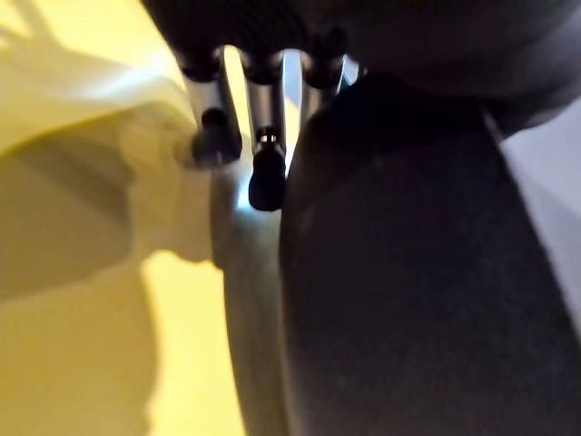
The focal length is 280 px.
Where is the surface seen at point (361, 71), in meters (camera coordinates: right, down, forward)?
(0.015, -0.038, 0.066)

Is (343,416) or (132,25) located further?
(132,25)

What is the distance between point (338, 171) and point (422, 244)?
0.024 m

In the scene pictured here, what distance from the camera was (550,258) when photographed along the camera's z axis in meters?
0.044

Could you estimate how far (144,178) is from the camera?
0.093 m

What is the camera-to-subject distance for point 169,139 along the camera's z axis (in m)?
0.103

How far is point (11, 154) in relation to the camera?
0.076 meters

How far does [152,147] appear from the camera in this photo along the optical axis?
0.322 ft

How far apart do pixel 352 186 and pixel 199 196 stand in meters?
0.060

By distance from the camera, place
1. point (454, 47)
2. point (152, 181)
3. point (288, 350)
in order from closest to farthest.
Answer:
point (454, 47)
point (288, 350)
point (152, 181)

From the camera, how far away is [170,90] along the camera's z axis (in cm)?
11.2

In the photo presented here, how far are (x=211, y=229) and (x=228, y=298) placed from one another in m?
0.024

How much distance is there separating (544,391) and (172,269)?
8.7 centimetres

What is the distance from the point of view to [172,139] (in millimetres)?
104

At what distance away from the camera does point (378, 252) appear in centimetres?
5.6

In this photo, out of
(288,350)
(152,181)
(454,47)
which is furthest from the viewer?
(152,181)

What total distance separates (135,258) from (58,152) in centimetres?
3.8

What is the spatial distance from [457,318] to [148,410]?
0.075 m

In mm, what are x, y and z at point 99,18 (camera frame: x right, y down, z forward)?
(-72, -80, 104)

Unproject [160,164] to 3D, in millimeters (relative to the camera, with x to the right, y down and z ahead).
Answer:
(-46, -24, 97)

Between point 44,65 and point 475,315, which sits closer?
point 475,315

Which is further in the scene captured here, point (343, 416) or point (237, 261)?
point (237, 261)

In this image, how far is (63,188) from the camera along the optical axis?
0.080m
